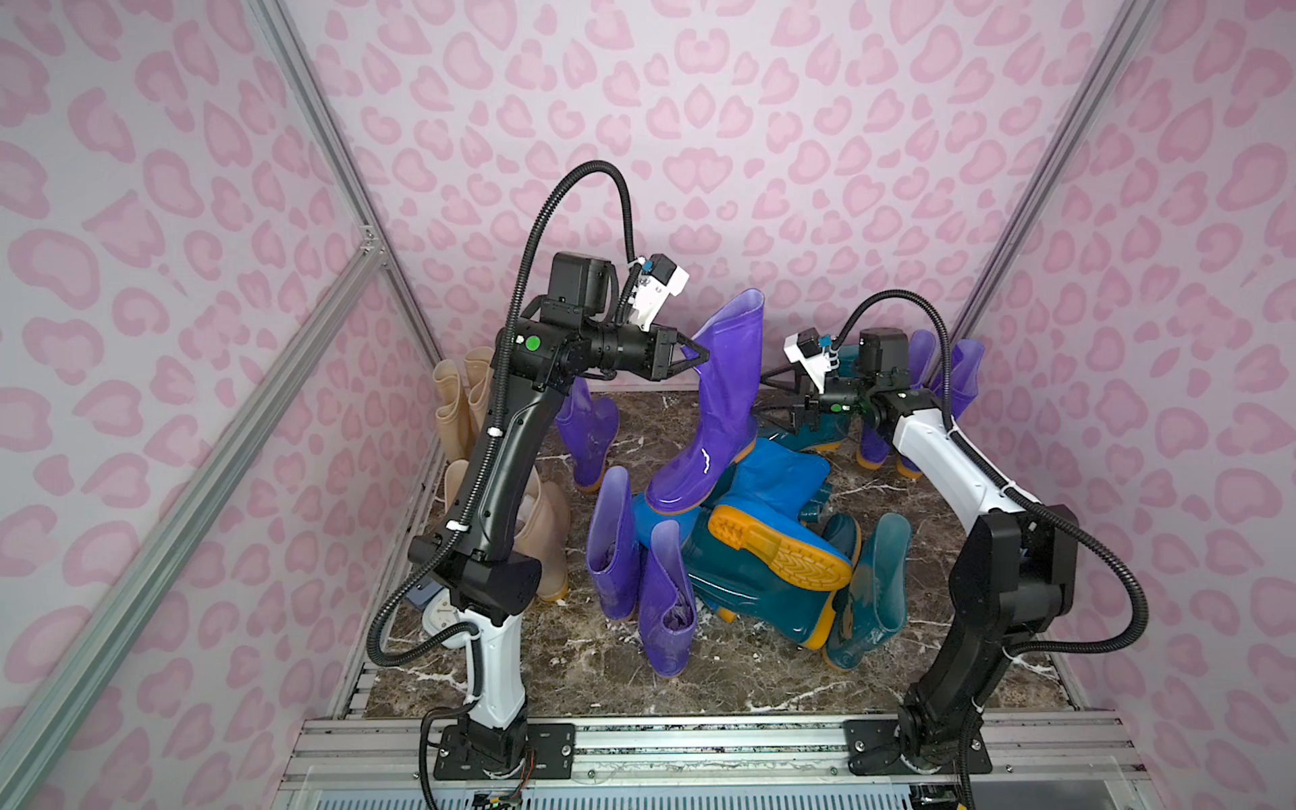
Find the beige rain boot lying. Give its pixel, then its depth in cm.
(455, 470), 76.7 cm
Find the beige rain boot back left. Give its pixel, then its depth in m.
(453, 414), 0.838 m
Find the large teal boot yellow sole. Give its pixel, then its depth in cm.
(733, 585), 82.6 cm
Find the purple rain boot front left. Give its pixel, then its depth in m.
(613, 558), 0.665 m
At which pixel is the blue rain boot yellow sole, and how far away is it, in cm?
(771, 486), 91.6 cm
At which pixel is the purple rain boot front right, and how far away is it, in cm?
(665, 584), 65.0 cm
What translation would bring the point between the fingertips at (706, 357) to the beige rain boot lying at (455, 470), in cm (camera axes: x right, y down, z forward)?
-37.3, 15.9, 9.1
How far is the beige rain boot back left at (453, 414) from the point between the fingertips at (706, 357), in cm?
44.4
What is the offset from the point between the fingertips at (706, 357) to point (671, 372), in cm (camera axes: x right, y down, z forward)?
-4.6, 2.5, -3.8
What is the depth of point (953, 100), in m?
0.808
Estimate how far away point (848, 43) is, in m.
0.759
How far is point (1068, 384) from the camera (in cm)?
87.2
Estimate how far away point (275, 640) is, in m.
0.735
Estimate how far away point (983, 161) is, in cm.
87.5
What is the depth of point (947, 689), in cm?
61.1
